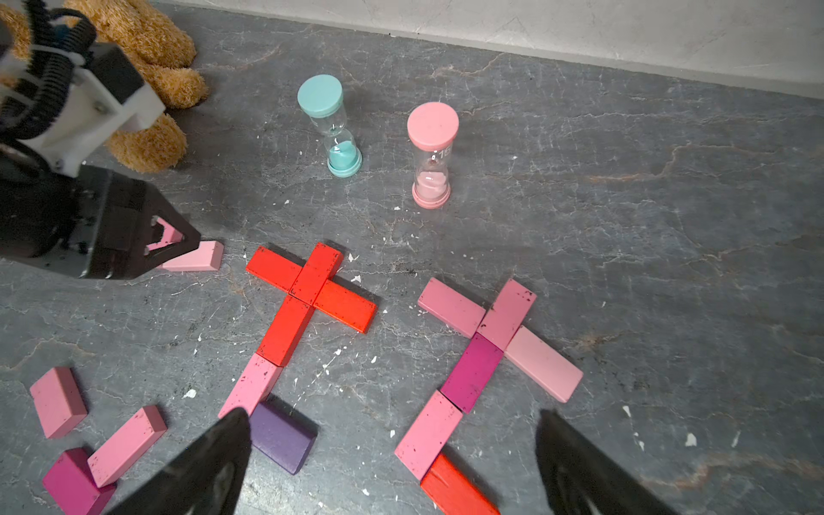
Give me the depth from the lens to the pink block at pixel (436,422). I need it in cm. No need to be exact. About 25 cm.
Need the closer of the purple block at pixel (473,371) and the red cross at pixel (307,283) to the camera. The purple block.
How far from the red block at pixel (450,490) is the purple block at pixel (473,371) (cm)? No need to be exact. About 9 cm.
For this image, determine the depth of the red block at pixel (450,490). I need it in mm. About 229 mm.
